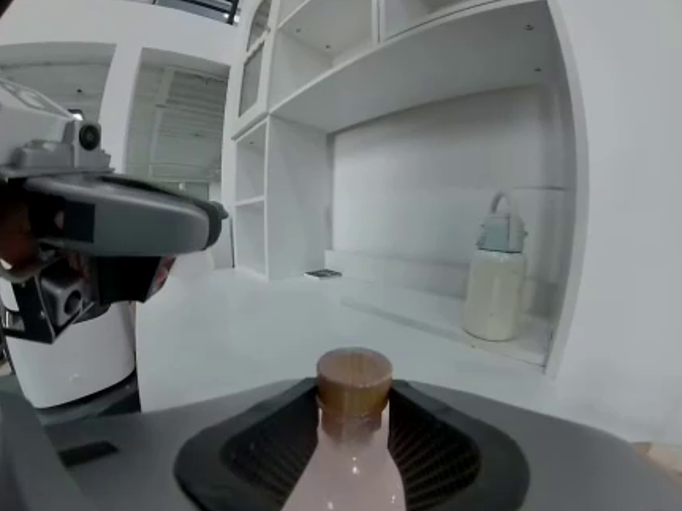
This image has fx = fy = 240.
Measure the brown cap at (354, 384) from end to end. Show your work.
Real size ~ 3.0 cm
Edge pixels: (354, 348), (354, 431)
Apparent size = 431 - 348 = 83 px
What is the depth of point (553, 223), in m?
0.415
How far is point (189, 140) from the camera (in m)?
3.023
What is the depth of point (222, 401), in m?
0.204
